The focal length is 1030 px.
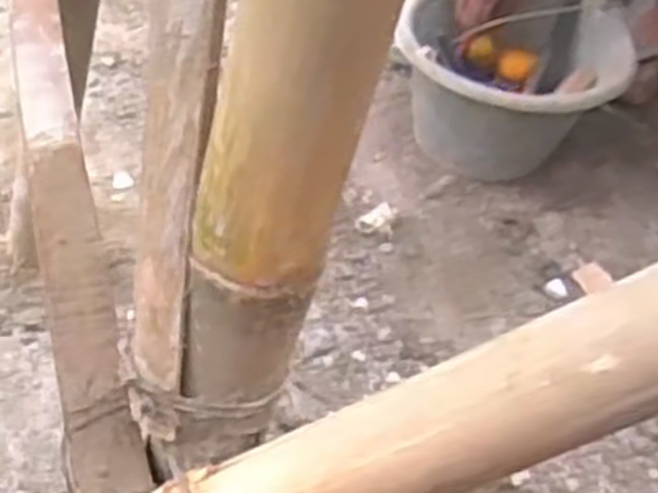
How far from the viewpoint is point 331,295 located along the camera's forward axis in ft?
3.788

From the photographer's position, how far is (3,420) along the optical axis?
99.2cm

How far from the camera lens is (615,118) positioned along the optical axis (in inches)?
55.26

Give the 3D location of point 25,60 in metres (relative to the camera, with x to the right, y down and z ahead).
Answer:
(-0.209, -0.130, 0.691)

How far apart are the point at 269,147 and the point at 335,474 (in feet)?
0.491

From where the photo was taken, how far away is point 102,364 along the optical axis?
0.542 m

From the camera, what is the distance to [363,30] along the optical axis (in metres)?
0.360

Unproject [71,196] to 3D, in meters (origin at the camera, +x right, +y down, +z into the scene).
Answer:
(-0.158, -0.031, 0.623)

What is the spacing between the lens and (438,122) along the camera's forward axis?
129.4 cm

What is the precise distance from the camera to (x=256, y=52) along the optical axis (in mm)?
366

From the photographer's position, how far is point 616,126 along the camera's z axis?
140.1 centimetres

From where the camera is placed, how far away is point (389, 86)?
1416mm

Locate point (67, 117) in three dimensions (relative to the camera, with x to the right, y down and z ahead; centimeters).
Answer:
(-17.0, -8.5, 65.9)

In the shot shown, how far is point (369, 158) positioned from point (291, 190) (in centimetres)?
92.2
